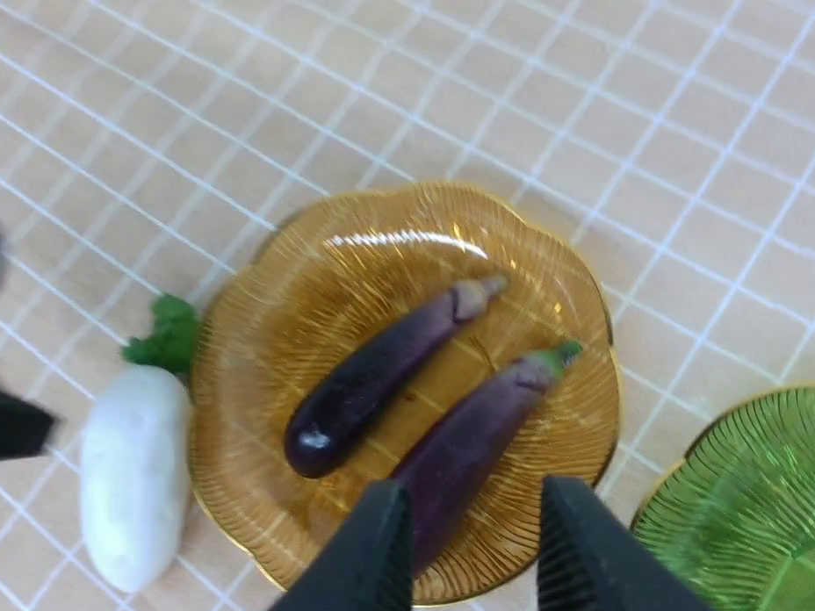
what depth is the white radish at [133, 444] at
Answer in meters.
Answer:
It's 0.438 meters away.
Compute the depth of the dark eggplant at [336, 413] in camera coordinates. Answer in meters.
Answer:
Roughly 0.435 meters from the viewpoint.
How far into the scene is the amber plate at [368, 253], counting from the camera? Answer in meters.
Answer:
0.489 meters, roughly.
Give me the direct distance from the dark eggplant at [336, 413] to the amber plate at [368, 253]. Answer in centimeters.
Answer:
About 10.8 centimeters apart.
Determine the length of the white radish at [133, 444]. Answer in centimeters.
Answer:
12.5 centimeters end to end.
